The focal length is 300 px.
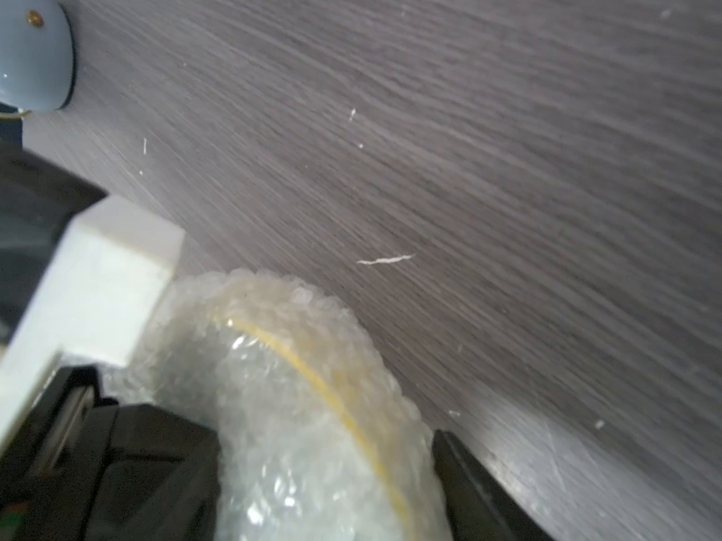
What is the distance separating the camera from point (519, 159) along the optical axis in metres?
0.097

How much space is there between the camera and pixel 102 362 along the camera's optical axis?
0.061 metres

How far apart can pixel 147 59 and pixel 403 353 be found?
0.221 meters

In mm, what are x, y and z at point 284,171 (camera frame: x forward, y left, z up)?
(140, 36, 43)

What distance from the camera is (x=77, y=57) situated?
0.232 metres

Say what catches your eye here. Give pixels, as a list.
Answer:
- bowl (315, 375)

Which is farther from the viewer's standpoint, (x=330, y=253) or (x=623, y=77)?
(x=330, y=253)

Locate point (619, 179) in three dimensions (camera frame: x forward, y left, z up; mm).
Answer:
(88, -69, 23)

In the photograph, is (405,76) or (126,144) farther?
(126,144)

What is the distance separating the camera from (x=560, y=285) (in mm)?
97

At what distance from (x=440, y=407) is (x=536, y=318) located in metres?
0.048

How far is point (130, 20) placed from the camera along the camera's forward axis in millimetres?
184

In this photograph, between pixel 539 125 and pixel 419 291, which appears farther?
pixel 419 291

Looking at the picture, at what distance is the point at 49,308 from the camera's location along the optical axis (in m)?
0.054

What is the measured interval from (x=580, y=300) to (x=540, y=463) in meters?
0.054

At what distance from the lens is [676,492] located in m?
0.092

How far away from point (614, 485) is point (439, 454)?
5.9 cm

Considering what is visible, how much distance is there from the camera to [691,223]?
0.083 meters
